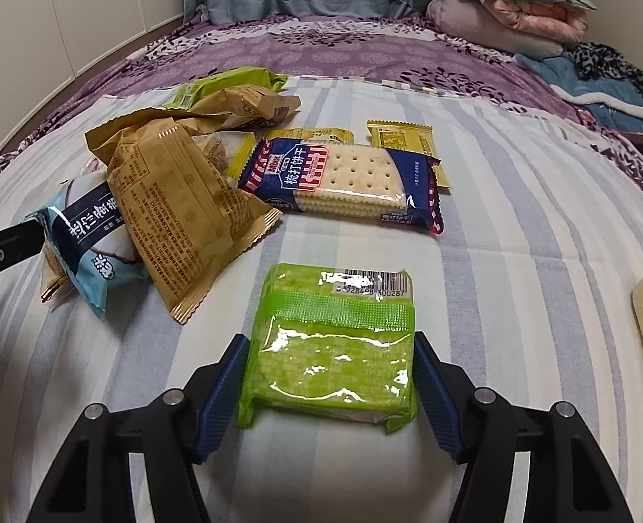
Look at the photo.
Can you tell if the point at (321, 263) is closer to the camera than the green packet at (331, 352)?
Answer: no
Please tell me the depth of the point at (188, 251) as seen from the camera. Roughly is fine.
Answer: Approximately 13 cm.
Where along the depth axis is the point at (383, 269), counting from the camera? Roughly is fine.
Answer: About 15 cm.
